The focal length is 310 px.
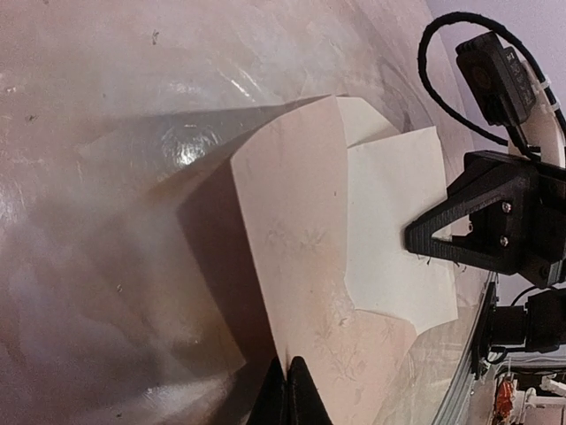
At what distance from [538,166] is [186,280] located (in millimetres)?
196

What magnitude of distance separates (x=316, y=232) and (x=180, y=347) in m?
0.066

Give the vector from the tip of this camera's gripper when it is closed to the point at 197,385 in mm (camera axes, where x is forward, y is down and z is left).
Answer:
(-15, -1, 26)

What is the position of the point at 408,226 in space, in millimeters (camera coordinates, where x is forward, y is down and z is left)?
(160, 7, -67)

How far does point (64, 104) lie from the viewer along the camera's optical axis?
0.061m

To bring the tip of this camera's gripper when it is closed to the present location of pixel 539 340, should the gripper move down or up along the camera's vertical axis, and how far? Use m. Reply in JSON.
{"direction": "down", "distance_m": 0.127}

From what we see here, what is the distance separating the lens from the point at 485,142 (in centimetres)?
48.9

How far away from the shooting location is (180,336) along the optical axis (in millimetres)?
79

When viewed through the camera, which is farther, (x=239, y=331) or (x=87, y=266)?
(x=239, y=331)

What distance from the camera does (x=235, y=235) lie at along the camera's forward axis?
0.096m

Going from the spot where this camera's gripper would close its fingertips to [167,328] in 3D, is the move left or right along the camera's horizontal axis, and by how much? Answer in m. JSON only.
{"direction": "left", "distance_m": 0.032}

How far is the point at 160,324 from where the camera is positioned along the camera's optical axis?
75mm

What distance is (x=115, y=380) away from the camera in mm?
63

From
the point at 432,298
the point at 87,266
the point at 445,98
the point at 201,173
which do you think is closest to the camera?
the point at 87,266

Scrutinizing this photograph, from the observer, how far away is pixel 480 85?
0.482 feet

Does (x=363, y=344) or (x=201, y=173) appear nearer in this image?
(x=201, y=173)

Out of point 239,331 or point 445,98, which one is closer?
point 239,331

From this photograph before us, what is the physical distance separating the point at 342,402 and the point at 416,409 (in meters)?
0.118

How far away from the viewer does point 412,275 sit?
16.7 cm

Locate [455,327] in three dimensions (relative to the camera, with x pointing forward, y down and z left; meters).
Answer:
(0.272, 0.116, -0.174)

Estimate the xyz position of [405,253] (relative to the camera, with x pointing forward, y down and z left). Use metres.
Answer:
(0.163, 0.022, -0.067)

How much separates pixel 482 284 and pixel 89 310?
501 mm

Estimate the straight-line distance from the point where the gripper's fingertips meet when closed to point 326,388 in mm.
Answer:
36

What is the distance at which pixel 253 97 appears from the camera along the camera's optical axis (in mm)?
108

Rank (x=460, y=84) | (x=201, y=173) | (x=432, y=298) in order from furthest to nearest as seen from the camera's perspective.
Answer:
1. (x=460, y=84)
2. (x=432, y=298)
3. (x=201, y=173)

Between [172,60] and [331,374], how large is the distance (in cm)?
13.2

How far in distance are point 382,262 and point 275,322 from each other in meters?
0.074
